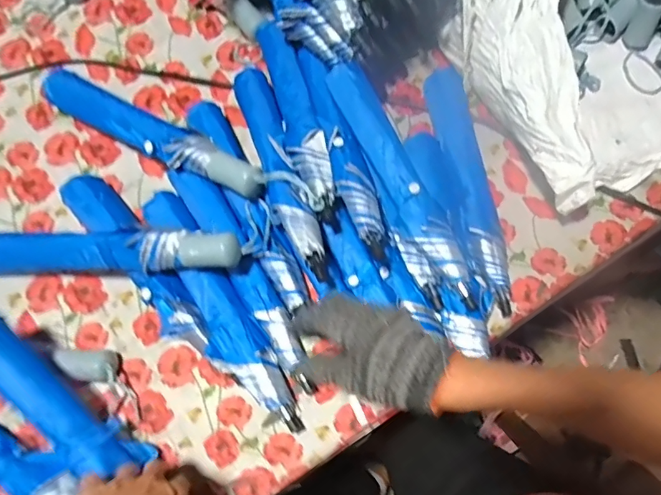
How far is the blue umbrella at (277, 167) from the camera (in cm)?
56.9
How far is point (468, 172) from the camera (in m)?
0.57
